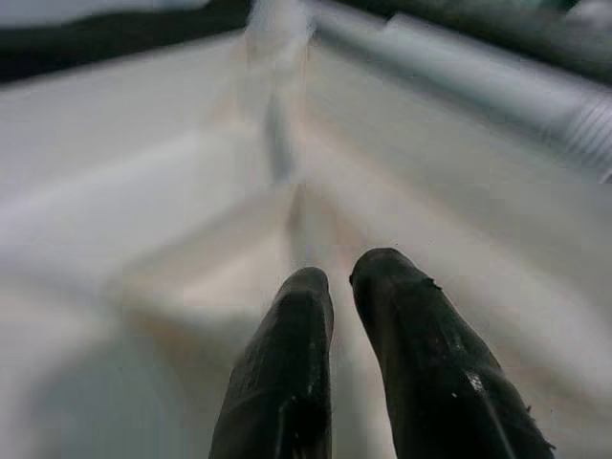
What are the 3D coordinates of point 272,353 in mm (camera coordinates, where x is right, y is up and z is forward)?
(-6, -20, 64)

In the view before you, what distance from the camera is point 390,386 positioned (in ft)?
0.226

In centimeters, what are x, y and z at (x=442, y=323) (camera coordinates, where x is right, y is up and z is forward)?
(2.3, -1.6, 6.6)

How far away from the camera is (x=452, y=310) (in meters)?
0.071

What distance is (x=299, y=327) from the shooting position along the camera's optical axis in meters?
0.068

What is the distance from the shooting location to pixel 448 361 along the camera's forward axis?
0.062 metres

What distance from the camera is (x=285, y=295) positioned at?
84mm

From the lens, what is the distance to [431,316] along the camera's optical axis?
0.068 m

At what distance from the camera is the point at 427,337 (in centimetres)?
6.6

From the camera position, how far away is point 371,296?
8.5 cm

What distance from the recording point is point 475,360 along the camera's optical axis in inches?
2.42
